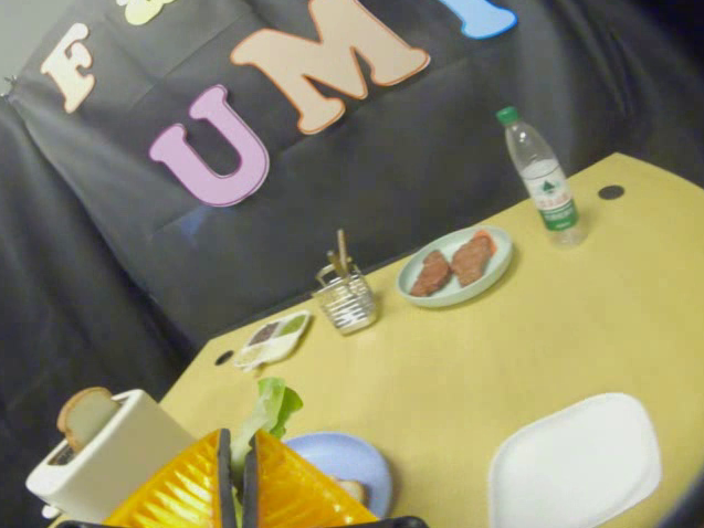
Of the pale green plate located at (454,265) and the small tray located at (273,338), the one nearer the lens is the pale green plate.
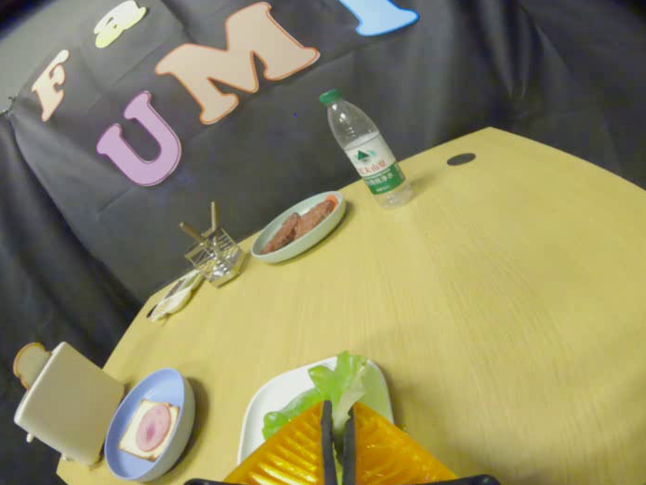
Of the table located at (530,294) and the spot at pixel (135,293), the one nearer the lens is the table located at (530,294).
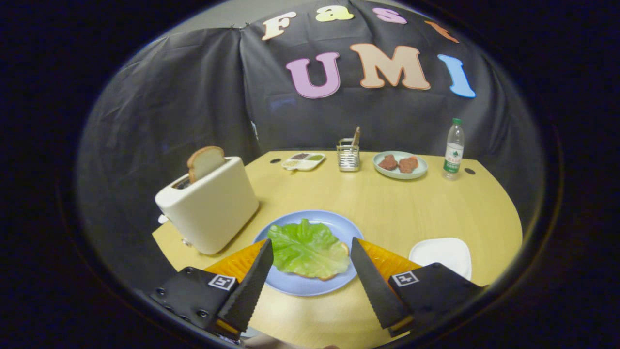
Of the table located at (436,208) and the lettuce leaf located at (306,247), the one nearer the lens is the lettuce leaf.
